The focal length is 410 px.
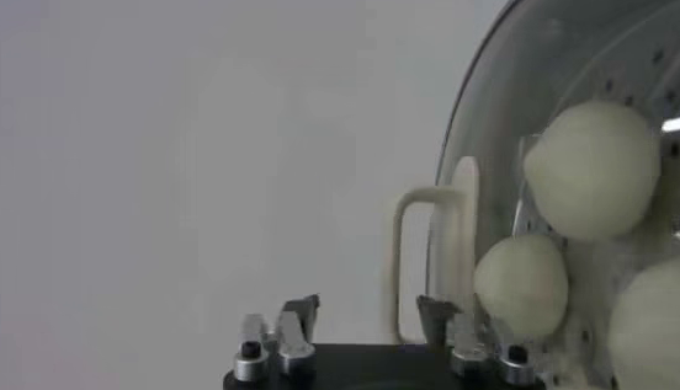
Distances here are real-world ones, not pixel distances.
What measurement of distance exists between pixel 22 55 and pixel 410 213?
0.528m

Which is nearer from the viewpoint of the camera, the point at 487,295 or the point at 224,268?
the point at 487,295

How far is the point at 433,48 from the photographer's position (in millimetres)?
548

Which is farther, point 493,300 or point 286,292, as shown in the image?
point 286,292

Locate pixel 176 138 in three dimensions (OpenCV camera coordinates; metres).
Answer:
(-0.208, -0.072, 0.529)

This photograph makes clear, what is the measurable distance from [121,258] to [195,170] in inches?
5.71

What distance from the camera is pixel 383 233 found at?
0.530 metres

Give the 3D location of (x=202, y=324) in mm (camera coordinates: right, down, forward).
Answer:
(-175, 165, 518)

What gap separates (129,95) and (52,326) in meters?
0.306

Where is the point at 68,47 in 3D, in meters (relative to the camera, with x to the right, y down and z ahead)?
(-0.340, -0.185, 0.524)

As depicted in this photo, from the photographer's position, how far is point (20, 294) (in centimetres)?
51.4

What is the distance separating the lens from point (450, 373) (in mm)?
153

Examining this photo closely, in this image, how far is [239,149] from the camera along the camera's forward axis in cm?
53.1

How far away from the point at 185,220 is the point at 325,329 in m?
0.228

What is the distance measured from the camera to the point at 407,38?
0.547 metres

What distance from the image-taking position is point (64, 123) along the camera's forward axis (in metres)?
0.521

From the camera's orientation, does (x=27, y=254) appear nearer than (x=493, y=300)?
No

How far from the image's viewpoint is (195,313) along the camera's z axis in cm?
51.8

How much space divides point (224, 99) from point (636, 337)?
19.39 inches

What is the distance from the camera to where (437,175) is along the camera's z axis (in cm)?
52.1

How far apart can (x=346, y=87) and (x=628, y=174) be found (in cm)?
37.6
